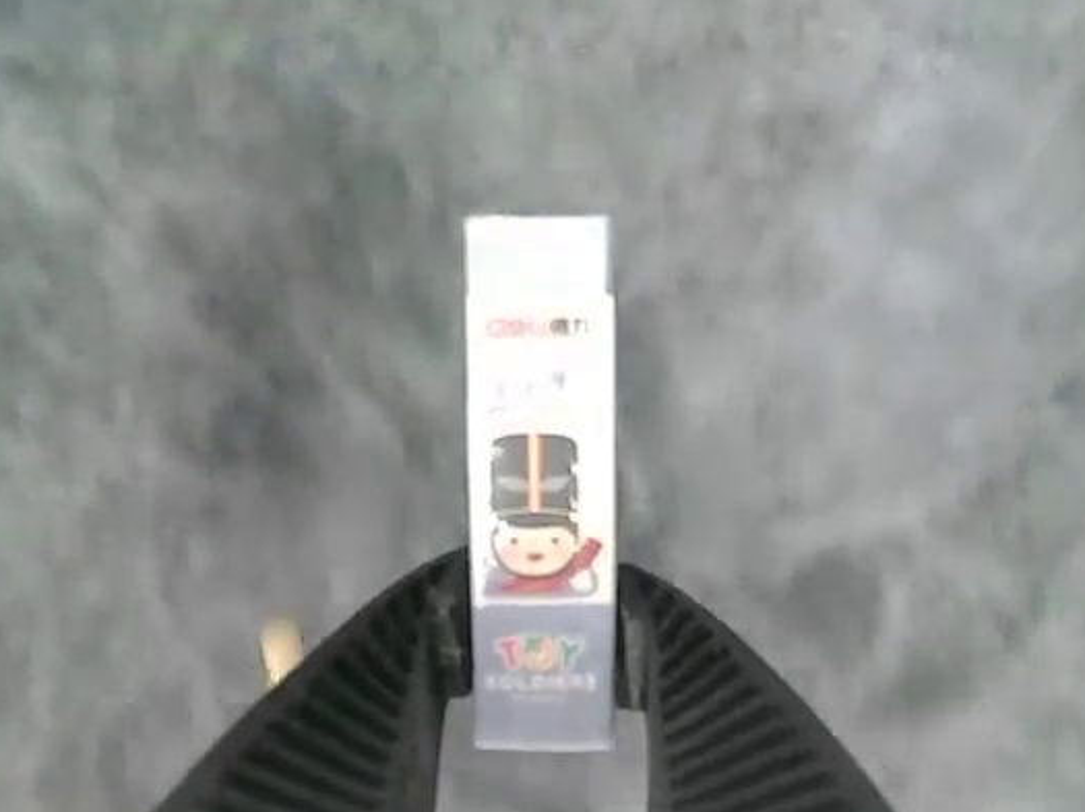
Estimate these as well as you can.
Question: Quick check: width of the eraser @ (538, 418) in millimeters?
Answer: About 18mm

Question: Work out how long the eraser @ (538, 418) is. Report lengths in millimeters.
Answer: About 67mm

Question: Range to the eraser @ (538, 418) in millimeters?
Answer: About 112mm

